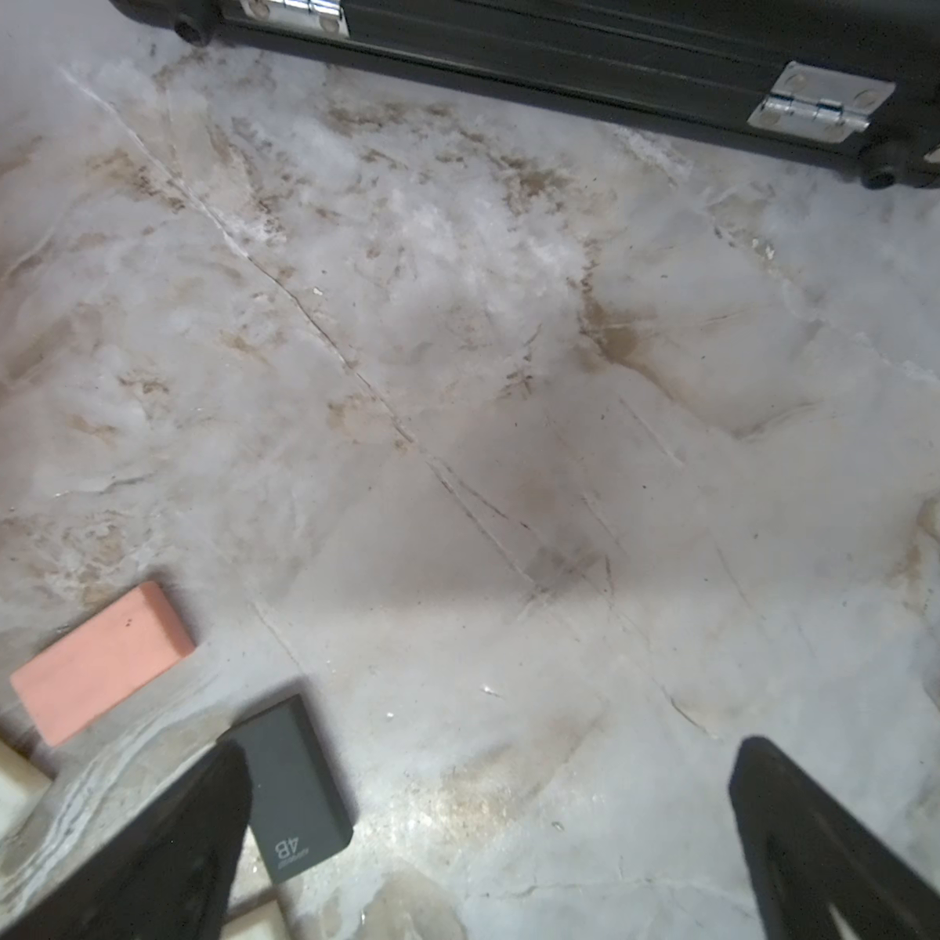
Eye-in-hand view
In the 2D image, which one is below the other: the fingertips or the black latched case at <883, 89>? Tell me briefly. In the 2D image, the fingertips are below the black latched case at <883, 89>.
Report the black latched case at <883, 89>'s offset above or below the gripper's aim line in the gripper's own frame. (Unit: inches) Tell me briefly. Estimate: 4.4 in up.
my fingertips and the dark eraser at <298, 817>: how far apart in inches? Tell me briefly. Something like 3.9 in.
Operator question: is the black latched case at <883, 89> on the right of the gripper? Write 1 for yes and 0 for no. 1
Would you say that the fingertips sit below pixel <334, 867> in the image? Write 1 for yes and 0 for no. 0.
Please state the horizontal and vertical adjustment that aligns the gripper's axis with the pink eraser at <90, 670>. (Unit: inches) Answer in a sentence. Move 4.8 in left and 1.3 in down.
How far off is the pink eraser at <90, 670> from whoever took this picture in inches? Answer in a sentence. It's 6.2 in away.
